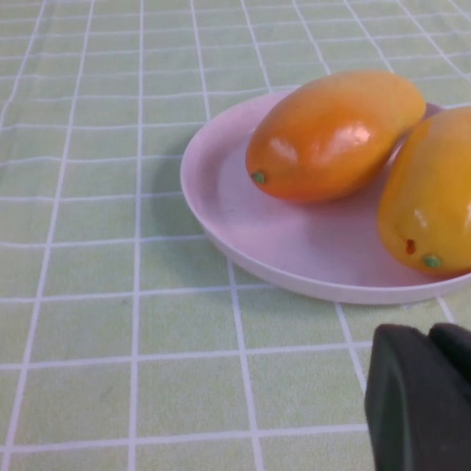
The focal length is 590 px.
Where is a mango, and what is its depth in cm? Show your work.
Position in the image: (330, 134)
Endpoints: (291, 91), (376, 176)
Size in pixels = √((376 - 291)² + (176 - 91)²) = 120 px
Real size ≈ 6.4 cm
Distance = focal length · real size / size in pixels = 590 · 6.4 / 120 = 31.5 cm
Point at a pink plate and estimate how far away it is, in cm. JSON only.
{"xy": [322, 250], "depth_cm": 30.6}
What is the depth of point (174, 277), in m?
0.299
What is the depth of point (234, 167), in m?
0.363
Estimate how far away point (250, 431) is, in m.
0.234
